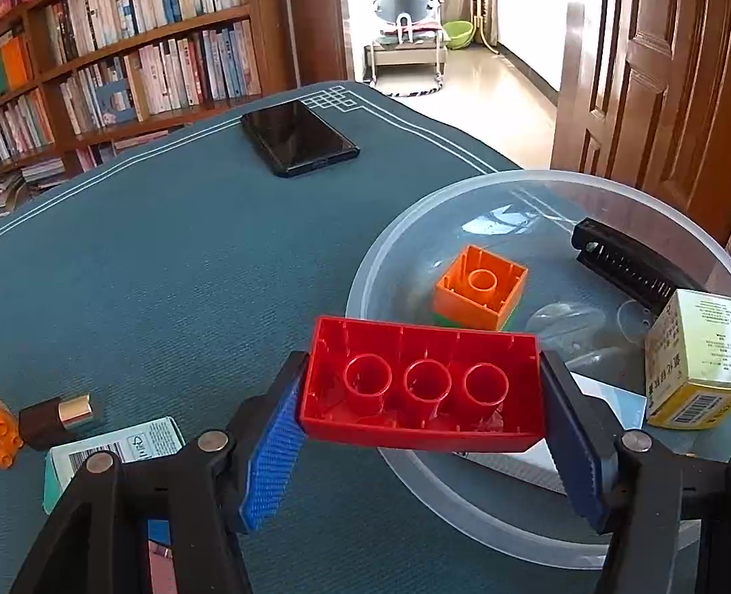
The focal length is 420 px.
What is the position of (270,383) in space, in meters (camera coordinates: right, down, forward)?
(-0.048, 0.043, 0.202)

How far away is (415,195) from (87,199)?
338mm

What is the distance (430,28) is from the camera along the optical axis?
8.099ft

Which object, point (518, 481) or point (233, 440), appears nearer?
point (233, 440)

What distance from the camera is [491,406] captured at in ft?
0.319

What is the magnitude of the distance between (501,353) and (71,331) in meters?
0.271

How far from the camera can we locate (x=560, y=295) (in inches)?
8.36

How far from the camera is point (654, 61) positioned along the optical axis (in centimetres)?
59.2

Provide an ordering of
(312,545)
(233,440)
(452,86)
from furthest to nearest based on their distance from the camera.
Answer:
(452,86)
(312,545)
(233,440)

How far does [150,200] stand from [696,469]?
39.9 centimetres

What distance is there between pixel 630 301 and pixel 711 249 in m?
0.064

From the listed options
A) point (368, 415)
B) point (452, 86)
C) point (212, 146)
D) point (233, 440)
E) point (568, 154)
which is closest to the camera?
point (233, 440)

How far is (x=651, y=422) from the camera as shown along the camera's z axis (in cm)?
15.5

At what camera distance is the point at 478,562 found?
0.443 feet

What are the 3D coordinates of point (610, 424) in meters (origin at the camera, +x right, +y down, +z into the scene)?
(0.052, 0.029, 0.076)

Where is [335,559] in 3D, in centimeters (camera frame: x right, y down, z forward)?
(-1.5, 10.5, 14.2)

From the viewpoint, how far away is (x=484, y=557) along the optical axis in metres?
0.136

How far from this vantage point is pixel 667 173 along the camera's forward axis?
2.087 ft

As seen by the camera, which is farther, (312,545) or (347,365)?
(312,545)

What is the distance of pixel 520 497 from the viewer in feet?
0.478

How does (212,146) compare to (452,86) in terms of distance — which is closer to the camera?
(212,146)

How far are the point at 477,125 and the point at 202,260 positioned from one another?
2.264 meters

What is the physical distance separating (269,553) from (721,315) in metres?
0.221
